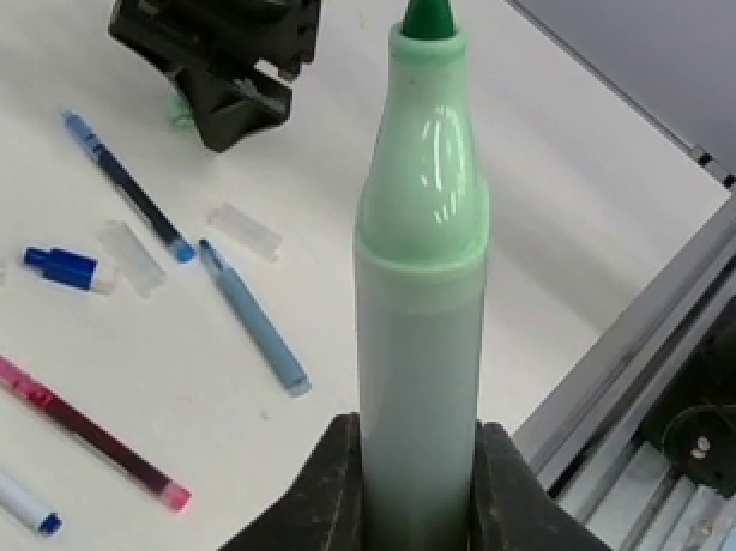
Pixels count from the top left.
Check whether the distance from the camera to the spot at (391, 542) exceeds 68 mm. yes
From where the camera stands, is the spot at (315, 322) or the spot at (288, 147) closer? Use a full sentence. Of the spot at (315, 322) and the spot at (288, 147), the shallower in depth is the spot at (315, 322).
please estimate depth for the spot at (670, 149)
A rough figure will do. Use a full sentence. The spot at (670, 149) has a depth from the camera of 791 mm.
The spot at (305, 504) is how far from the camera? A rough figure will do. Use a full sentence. The camera depth at the spot at (305, 504) is 103 mm.
